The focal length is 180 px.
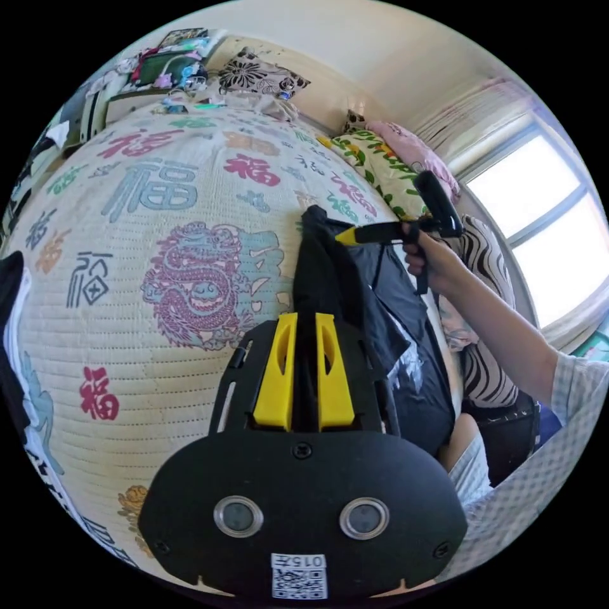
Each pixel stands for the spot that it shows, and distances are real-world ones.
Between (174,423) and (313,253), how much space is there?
10.07 inches

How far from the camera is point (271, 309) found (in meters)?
0.20

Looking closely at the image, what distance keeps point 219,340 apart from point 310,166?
0.56 m

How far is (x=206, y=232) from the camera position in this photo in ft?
0.60

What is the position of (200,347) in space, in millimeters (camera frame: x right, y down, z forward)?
(-98, 33, 142)

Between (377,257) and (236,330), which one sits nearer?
(236,330)

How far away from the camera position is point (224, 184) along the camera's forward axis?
23.0cm

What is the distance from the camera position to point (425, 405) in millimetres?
302

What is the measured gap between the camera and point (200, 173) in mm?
211

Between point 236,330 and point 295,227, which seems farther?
point 295,227

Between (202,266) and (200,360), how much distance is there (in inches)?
3.86

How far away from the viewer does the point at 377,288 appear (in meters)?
0.33

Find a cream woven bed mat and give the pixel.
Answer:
(127, 304)

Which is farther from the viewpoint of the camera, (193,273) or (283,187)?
(283,187)

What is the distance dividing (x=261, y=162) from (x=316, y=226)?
0.788ft

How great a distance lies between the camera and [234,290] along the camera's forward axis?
0.18m

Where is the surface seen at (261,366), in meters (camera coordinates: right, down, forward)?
(-0.022, 0.027, 0.081)

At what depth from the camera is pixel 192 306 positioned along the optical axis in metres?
0.15
